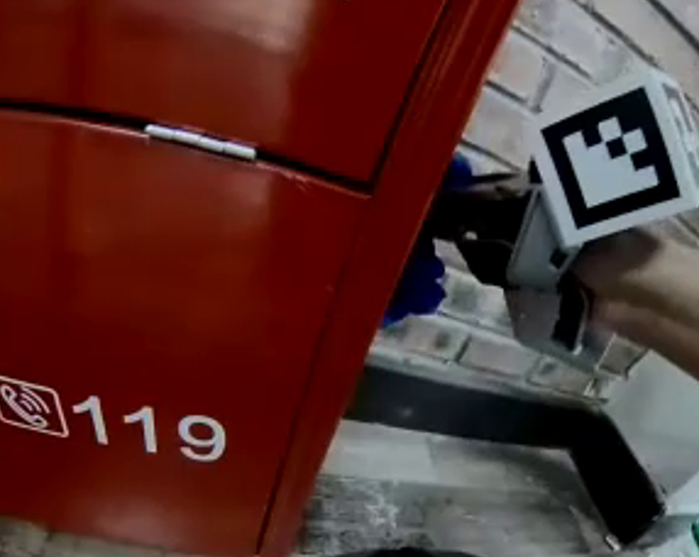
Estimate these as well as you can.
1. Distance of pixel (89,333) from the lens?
Around 152 mm.
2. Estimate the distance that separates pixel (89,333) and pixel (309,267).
approx 105 mm
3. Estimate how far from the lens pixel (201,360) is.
Pixel (201,360) sits about 161 mm away.
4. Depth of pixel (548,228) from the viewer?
Estimated at 175 mm.
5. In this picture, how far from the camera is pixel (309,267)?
Close to 147 mm.
